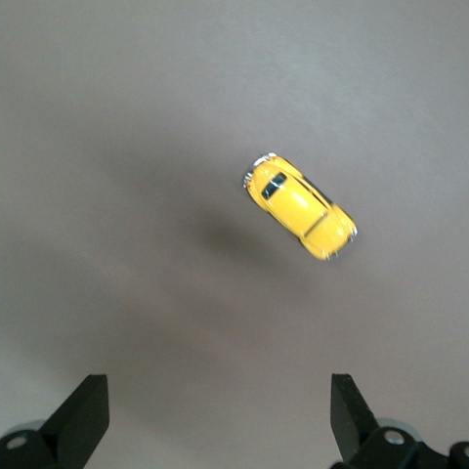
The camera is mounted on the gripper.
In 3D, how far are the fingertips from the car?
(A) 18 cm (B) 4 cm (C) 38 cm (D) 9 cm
A
